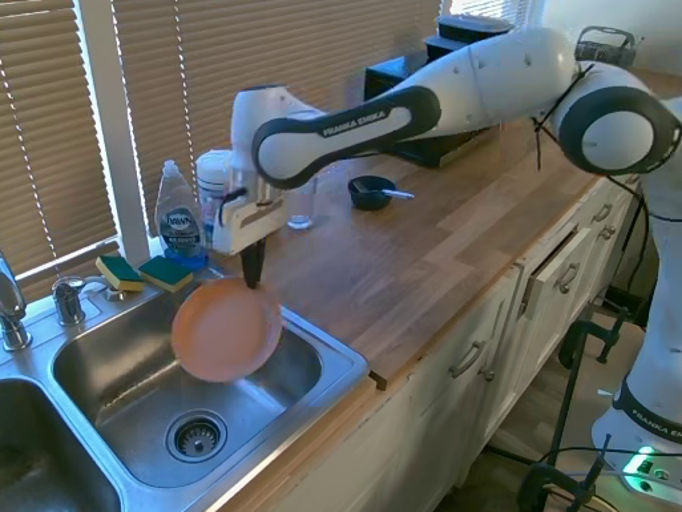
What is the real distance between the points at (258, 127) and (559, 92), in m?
0.409
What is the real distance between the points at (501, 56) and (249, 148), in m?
0.375
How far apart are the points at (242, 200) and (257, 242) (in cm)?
9.7
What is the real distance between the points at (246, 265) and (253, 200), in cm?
13.7
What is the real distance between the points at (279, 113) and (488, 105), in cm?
30.1
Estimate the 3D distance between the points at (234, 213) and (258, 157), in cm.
12.1
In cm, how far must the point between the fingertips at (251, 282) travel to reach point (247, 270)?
3.2
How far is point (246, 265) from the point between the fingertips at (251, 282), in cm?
4.3
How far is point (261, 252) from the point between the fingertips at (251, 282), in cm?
6.2
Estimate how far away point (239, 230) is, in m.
0.853
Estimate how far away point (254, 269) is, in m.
0.940
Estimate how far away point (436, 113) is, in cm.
68.1
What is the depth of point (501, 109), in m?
0.677
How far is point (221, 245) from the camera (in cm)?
84.5
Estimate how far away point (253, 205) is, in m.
0.872
